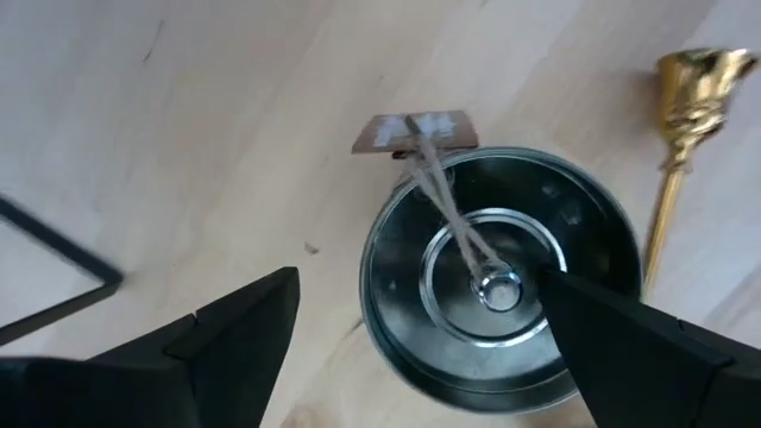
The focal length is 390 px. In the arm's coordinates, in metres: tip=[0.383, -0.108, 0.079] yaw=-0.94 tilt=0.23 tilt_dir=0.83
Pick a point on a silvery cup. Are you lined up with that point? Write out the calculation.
Silvery cup: at (500, 279)
Spot straight below the gripper: (418, 272)
Gap right in the image ≈ 0.023 m
Gap up in the image ≈ 0.001 m
Image right, in the arm's axes = (cos(yaw), sin(yaw)) = (cos(-0.94), sin(-0.94)) = (0.590, -0.808)
Image up, in the arm's axes = (-sin(yaw), cos(yaw)) = (0.808, 0.590)
Move = gap right × image right + gap up × image up = 0.023 × (0.590, -0.808) + 0.001 × (0.808, 0.590) = (0.014, -0.018) m
New position = tip + move = (0.383, -0.108) + (0.014, -0.018) = (0.397, -0.126) m
Distance to move = √(0.014² + (-0.018)²) = 0.023 m
Lined up (within 0.02 m)? 0.023 ≥ 0.02, so no
